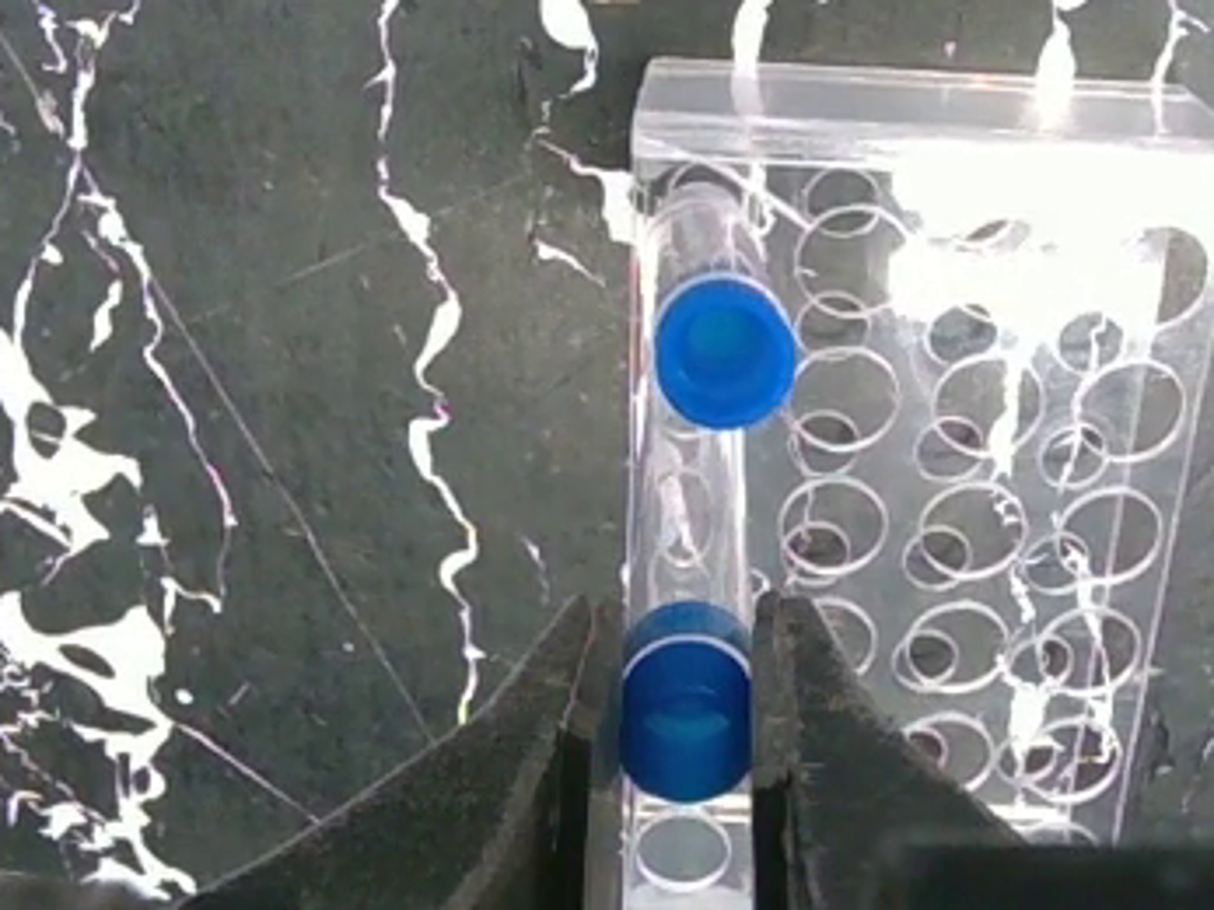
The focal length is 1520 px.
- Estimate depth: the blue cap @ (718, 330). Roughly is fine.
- 0.14 m.
